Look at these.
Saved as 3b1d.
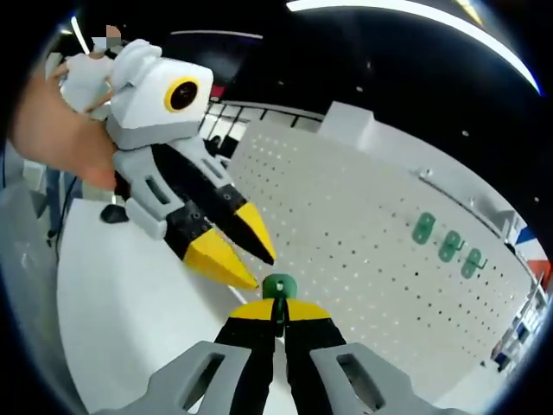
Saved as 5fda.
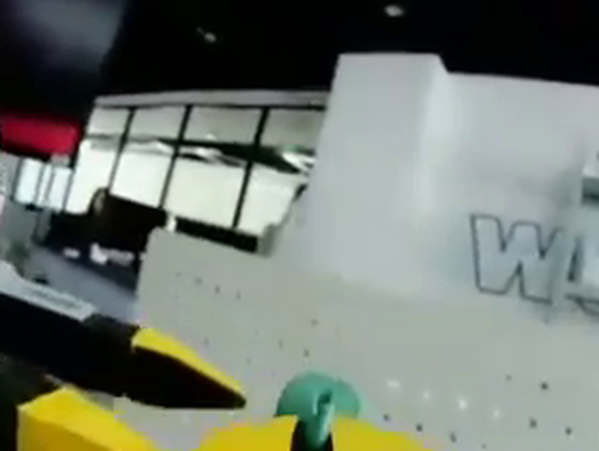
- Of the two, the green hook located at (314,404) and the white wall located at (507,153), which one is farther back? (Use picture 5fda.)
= white wall
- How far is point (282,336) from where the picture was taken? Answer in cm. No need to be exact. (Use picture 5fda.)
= 36
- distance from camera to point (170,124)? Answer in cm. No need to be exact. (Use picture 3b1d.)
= 10
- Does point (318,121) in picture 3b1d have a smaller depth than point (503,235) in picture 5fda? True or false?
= false
